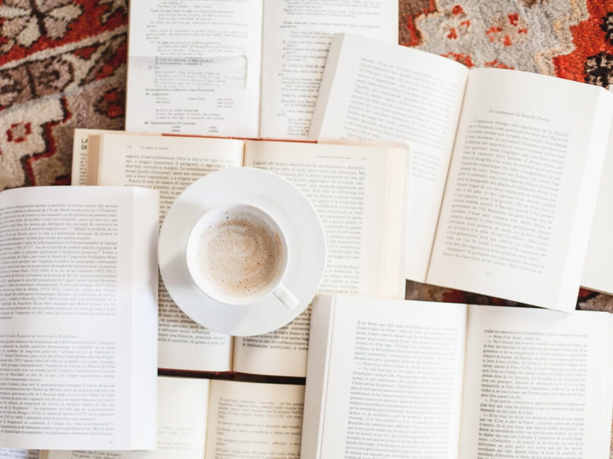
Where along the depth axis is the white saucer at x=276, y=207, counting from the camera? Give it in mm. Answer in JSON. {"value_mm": 679}
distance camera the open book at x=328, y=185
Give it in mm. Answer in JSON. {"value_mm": 711}
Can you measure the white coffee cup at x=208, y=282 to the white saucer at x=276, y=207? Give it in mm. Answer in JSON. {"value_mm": 83}
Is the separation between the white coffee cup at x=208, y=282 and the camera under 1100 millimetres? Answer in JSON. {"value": true}
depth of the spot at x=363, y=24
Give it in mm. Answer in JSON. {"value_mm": 751}
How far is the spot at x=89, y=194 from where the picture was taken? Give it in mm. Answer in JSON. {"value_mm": 679}
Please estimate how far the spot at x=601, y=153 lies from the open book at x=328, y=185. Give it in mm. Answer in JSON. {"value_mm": 240}
